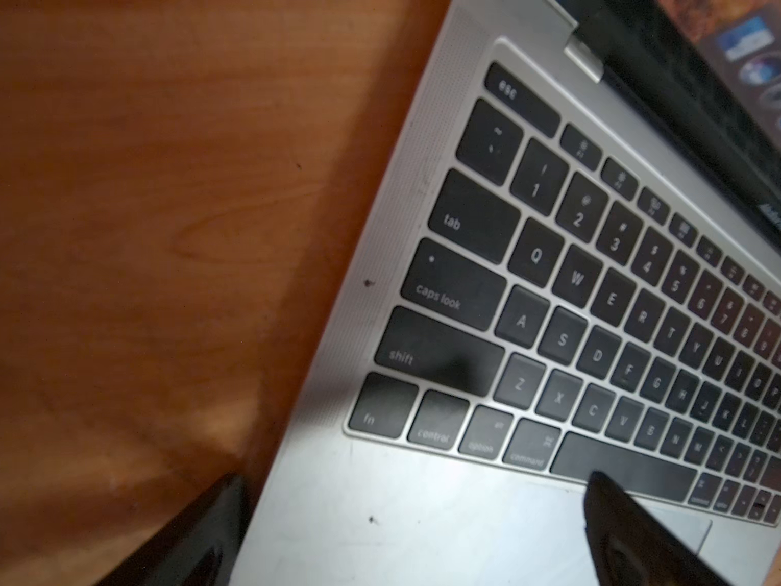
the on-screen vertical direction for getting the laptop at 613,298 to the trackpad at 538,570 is down
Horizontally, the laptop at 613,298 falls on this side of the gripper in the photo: right
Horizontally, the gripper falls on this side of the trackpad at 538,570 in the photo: left
